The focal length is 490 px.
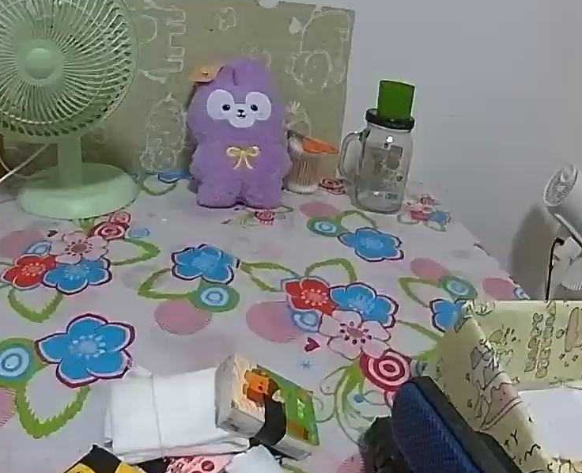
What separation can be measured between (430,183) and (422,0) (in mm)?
328

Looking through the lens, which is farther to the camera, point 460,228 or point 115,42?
point 460,228

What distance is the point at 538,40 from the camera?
79.2 centimetres

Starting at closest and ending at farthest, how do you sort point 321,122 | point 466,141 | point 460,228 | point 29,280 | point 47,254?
point 29,280 < point 47,254 < point 460,228 < point 321,122 < point 466,141

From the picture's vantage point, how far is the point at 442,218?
726 millimetres

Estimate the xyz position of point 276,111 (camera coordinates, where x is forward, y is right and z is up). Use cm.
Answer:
(69.0, -1.8, 17.9)

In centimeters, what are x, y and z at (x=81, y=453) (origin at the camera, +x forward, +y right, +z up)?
(28.3, -13.5, -14.9)

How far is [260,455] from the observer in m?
0.29

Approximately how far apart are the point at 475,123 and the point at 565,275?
33.9 centimetres

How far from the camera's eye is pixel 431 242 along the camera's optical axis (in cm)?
64.9

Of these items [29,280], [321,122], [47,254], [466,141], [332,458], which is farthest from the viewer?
[466,141]

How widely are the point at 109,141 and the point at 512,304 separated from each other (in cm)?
63.2

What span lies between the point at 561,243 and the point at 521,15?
0.42 m

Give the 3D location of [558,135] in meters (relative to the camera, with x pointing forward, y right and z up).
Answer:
(0.892, 0.568, 0.201)

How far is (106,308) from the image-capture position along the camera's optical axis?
0.43m

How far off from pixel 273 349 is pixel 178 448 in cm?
14.9

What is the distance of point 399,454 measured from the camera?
279 millimetres

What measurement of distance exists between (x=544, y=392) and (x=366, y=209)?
15.68 inches

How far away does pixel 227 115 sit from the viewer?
2.140 ft

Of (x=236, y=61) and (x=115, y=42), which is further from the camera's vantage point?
(x=236, y=61)

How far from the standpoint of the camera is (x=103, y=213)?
604 millimetres

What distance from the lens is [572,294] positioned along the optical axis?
0.83 meters

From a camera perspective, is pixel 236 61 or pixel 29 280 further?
pixel 236 61
